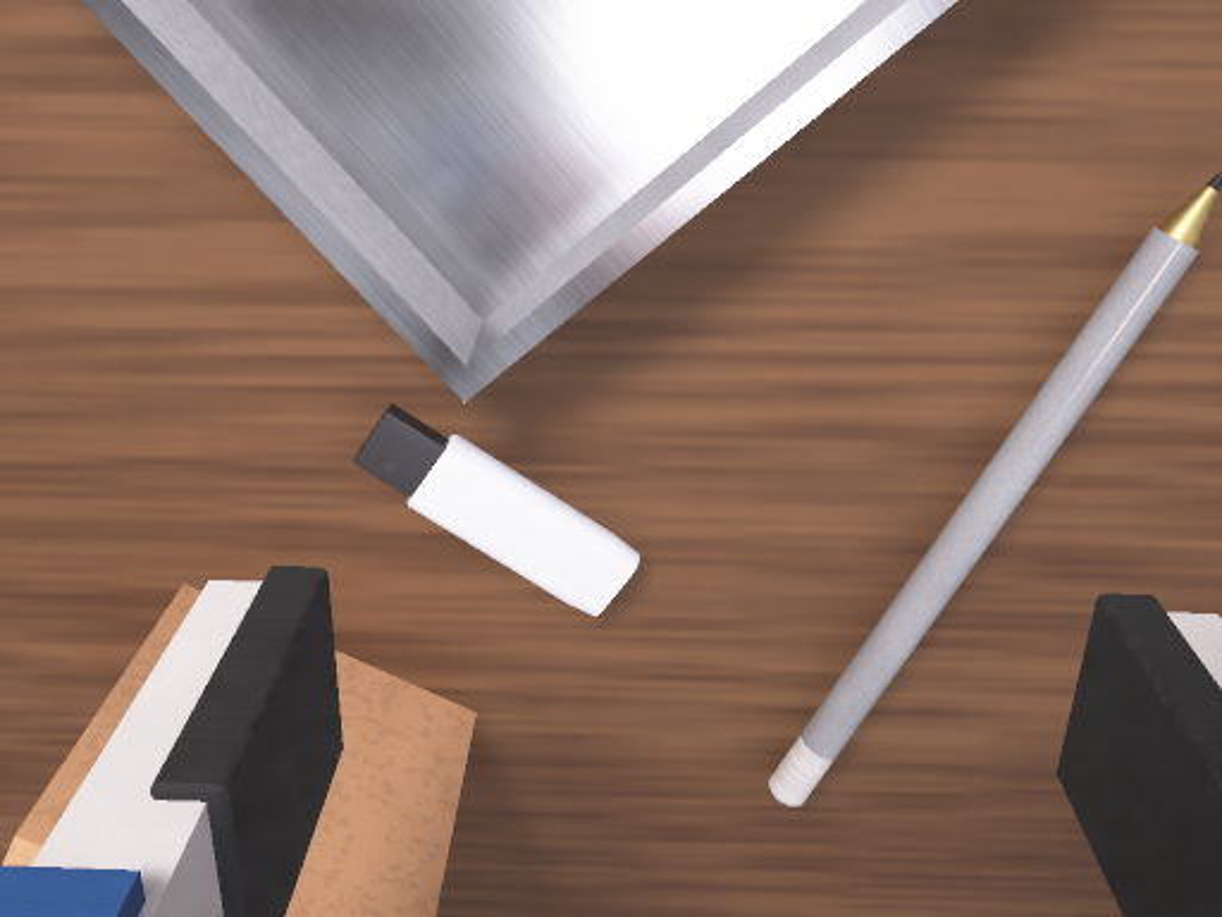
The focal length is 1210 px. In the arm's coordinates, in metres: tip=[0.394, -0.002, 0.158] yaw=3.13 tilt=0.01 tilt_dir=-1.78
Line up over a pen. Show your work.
Pen: at (998, 490)
Spot straight below the gripper: (680, 402)
Error right in the picture: about 0.055 m
Error up in the picture: about -0.011 m
Picture right, in the arm's axes = (cos(yaw), sin(yaw)) = (cos(3.13), sin(3.13)) = (-1.000, 0.012)
Picture up, in the arm's axes = (-sin(yaw), cos(yaw)) = (-0.012, -1.000)
Move = error right * picture right + error up * picture up = 0.055 * (-1.000, 0.012) + (-0.011) * (-0.012, -1.000) = (-0.055, 0.012) m
Target = tip + move = (0.394, -0.002) + (-0.055, 0.012) = (0.339, 0.010) m
Distance to move = sqrt((-0.055)^2 + 0.012^2) = 0.056 m
Lined up before moving (within 0.02 m)? 0.056 >= 0.02, so no
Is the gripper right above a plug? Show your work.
Plug: at (497, 512)
Spot straight below the gripper: (680, 402)
Error right in the picture: about -0.032 m
Error up in the picture: about -0.018 m
Picture right, in the arm's axes = (cos(yaw), sin(yaw)) = (cos(3.13), sin(3.13)) = (-1.000, 0.012)
Picture up, in the arm's axes = (-sin(yaw), cos(yaw)) = (-0.012, -1.000)
Move = error right * picture right + error up * picture up = -0.032 * (-1.000, 0.012) + (-0.018) * (-0.012, -1.000) = (0.032, 0.018) m
Target = tip + move = (0.394, -0.002) + (0.032, 0.018) = (0.426, 0.016) m
Distance to move = sqrt(0.032^2 + 0.018^2) = 0.037 m
Lined up (within 0.02 m)? 0.037 >= 0.02, so no
